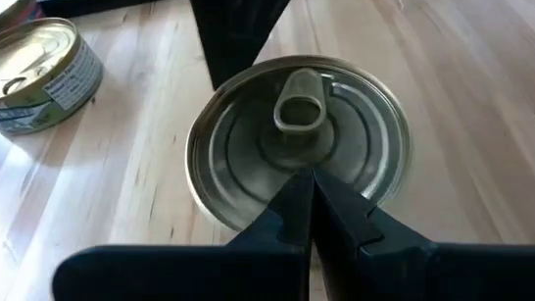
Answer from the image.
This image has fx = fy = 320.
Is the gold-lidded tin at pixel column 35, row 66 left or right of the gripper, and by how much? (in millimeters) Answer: 167 mm left
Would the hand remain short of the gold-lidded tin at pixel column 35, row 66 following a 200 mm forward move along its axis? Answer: nope
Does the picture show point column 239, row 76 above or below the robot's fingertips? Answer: above
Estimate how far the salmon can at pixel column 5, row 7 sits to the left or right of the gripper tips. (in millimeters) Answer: 213 mm left
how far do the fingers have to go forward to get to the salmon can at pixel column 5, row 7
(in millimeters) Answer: about 146 mm
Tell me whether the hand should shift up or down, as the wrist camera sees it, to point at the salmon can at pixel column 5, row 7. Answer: up
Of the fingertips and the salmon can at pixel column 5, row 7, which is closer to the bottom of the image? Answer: the fingertips
